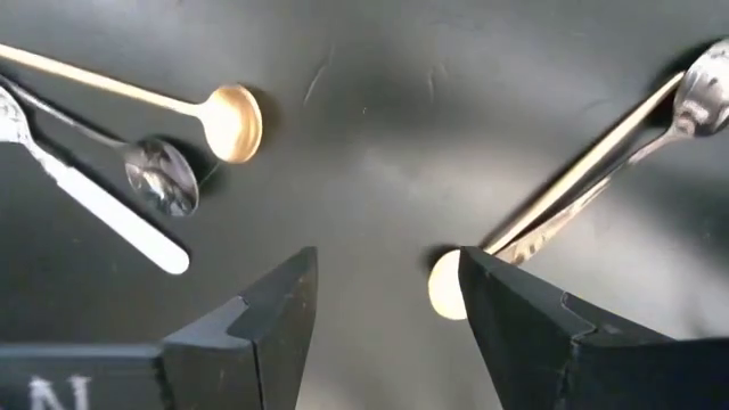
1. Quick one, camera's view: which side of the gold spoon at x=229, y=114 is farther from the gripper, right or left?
left
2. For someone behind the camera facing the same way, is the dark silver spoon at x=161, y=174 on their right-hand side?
no
